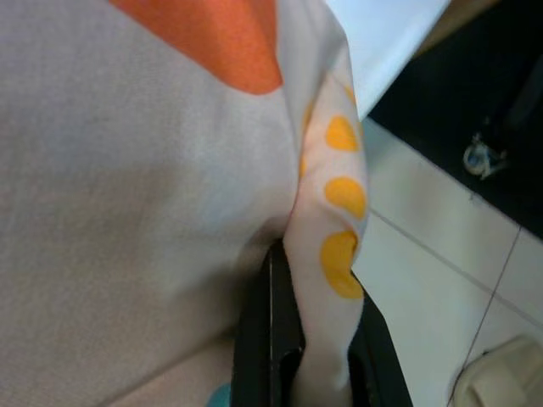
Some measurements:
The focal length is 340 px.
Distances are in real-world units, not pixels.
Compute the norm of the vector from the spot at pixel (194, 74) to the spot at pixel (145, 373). Roughly 6.4cm
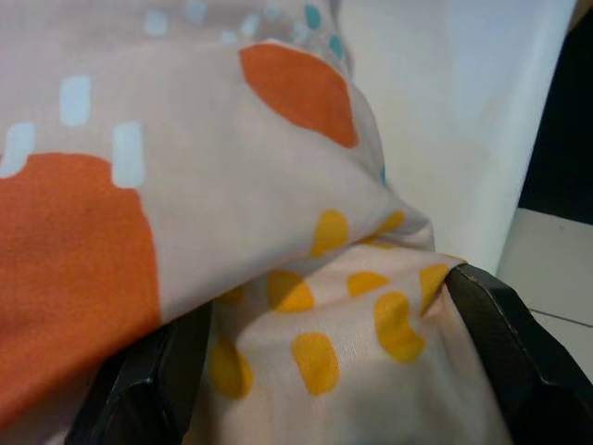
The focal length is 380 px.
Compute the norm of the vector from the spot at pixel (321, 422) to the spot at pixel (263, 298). Roughly 3.2cm
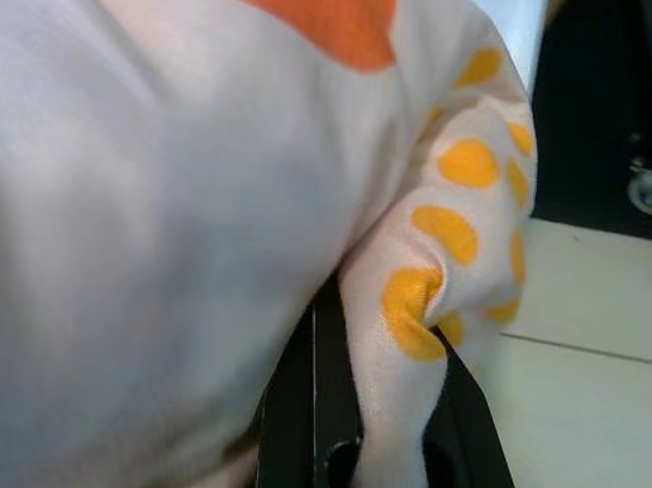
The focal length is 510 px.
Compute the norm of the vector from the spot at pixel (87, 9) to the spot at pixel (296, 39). Roughly 2.7cm
